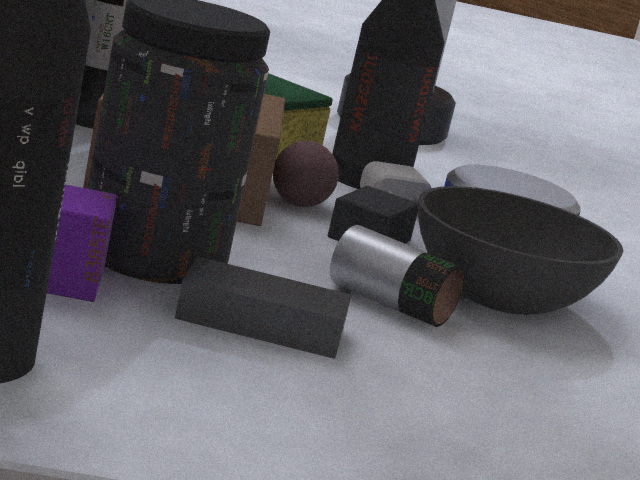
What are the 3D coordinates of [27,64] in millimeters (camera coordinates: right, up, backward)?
(-104, 63, -501)

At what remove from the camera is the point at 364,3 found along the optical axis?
167.4 centimetres

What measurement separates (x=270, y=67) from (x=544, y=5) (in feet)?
8.135

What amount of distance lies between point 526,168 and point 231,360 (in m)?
0.506

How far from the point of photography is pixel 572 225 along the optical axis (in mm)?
801

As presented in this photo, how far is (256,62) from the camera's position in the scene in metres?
0.668

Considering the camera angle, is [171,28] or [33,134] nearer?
[33,134]

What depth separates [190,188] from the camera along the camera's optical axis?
0.662 meters

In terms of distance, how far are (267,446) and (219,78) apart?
0.187m

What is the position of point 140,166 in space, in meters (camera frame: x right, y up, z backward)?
(-0.084, 0.034, -0.658)

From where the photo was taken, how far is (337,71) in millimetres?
1259

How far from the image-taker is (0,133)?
506 millimetres

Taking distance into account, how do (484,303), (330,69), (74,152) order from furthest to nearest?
(330,69), (74,152), (484,303)

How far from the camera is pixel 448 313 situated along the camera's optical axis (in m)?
0.713

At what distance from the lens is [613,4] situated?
3.414m

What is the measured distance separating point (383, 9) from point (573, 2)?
2715 mm

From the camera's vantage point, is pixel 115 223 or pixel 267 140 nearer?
pixel 115 223
